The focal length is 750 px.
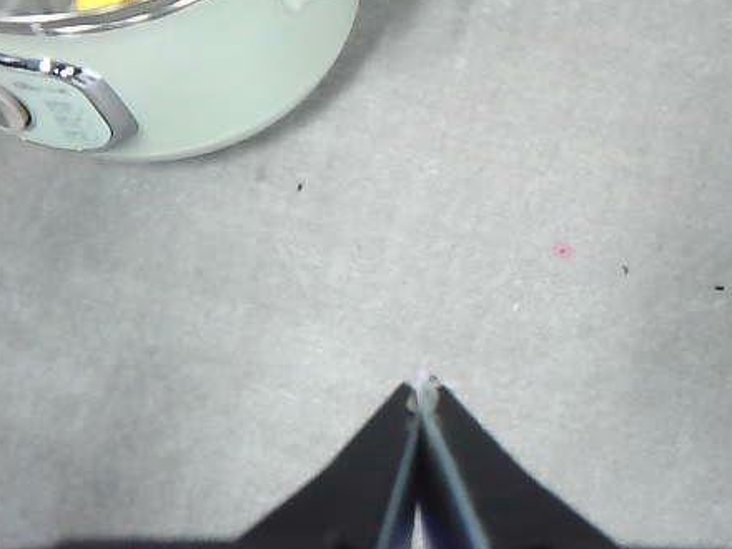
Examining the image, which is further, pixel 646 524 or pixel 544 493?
pixel 646 524

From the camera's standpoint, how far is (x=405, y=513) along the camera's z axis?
3.99 inches

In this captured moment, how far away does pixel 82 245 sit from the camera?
450mm

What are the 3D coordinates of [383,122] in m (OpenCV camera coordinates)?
(0.011, -0.095, 0.464)

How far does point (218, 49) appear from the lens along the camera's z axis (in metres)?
0.366

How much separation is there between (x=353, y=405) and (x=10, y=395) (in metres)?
0.183

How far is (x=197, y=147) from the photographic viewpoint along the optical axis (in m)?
0.427

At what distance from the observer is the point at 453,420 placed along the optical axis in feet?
0.362

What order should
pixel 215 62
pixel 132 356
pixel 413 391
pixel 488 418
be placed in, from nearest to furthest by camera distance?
pixel 413 391 < pixel 215 62 < pixel 488 418 < pixel 132 356

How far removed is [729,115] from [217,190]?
0.317 meters

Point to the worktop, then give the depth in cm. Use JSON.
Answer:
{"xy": [631, 192], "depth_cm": 43.6}

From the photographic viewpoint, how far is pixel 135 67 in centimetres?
35.9

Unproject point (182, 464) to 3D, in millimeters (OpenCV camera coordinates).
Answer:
(-95, 99, 404)

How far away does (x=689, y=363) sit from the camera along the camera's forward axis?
39.9 cm

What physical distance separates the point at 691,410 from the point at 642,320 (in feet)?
0.177

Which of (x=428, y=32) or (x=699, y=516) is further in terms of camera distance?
(x=428, y=32)

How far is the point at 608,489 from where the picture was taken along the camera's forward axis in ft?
1.250

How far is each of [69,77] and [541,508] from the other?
0.334 metres
